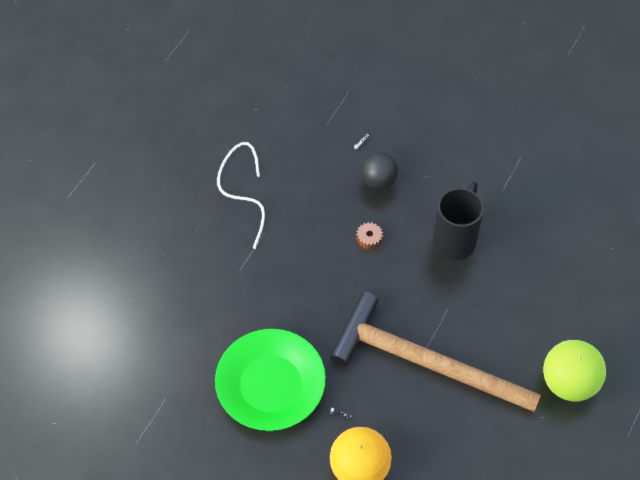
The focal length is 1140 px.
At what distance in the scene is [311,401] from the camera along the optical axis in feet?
5.118

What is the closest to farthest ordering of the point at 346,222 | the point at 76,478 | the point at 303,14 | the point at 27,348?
the point at 76,478
the point at 27,348
the point at 346,222
the point at 303,14

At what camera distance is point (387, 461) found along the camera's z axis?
4.841 ft

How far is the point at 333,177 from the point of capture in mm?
1769

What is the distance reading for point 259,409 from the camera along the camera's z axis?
1.568m

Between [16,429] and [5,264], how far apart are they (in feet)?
0.870

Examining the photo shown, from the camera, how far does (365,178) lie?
1727mm

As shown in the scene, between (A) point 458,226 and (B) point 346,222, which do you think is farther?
(B) point 346,222

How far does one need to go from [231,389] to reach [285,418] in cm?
8.7

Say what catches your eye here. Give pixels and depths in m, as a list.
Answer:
- gear [371, 232]: 1.705 m

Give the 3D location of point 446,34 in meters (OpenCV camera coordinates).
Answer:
(0.213, -0.345, 1.915)

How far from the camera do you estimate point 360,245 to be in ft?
5.586

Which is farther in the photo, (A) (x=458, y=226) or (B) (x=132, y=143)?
(B) (x=132, y=143)

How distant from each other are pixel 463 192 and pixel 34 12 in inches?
32.42

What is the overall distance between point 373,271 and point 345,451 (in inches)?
12.43

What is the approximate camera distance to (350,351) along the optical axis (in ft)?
5.227

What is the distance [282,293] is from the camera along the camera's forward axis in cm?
166.5

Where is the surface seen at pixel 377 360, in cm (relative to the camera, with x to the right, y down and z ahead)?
(8.1, 17.0, 160.9)
